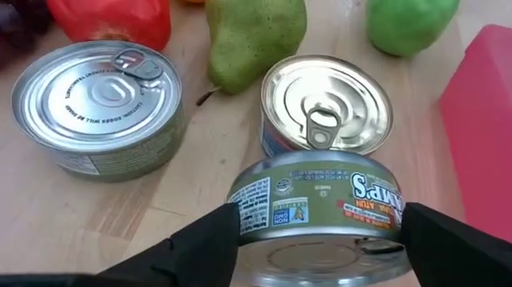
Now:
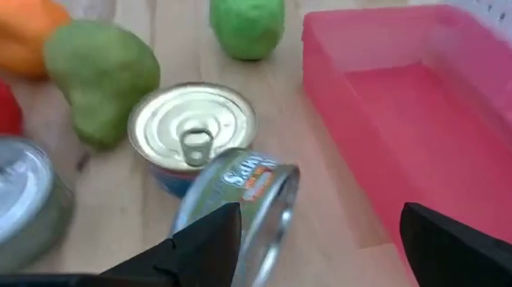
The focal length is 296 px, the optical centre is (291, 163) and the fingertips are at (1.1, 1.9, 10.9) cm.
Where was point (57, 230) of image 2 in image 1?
[164, 156]
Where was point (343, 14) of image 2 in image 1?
out of view
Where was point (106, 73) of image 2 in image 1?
[259, 19]
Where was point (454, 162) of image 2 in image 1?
out of view
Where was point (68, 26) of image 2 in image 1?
out of view
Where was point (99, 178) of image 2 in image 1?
[211, 119]
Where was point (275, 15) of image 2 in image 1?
[445, 15]
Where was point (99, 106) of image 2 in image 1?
[239, 50]
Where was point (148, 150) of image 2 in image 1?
[273, 112]
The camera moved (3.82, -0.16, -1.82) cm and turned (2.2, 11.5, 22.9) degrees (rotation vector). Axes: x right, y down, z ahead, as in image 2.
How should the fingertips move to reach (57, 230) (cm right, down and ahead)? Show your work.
In image 1: (164, 156)
Lens distortion: small
Corrected for the turn = (164, 156) rotated by (-2.2, -11.5, -22.9) degrees = (98, 236)
Disparity in x = 98 - 57 = 41 px
Pixels from centre = 98 - 291 = -193 px
Depth = (focal length * move right - pixels from centre * move ahead) / disparity = (296 * 3.82 - (-193) * (-1.82)) / 41 = (1130.72 - 351.26) / 41 = 779.46 / 41 = 19.0 cm
Right of the camera: about -15.3 cm
Down from the camera: about 4.3 cm
Offset = (right, down, depth) - fingertips = (-15.3, 4.3, 19.0) - (1.1, 1.9, 10.9) = (-16.4, 2.4, 8.1) cm
Between the fingers? no
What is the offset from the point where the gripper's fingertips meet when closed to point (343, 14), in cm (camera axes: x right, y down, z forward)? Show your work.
In image 1: out of view, so can't triangulate
Estimated depth: about 27.8 cm
Right of the camera: about 4.9 cm
Down from the camera: about -14.2 cm
Offset = (right, down, depth) - fingertips = (4.9, -14.2, 27.8) - (1.1, 1.9, 10.9) = (3.8, -16.1, 16.9) cm
Between the fingers? no
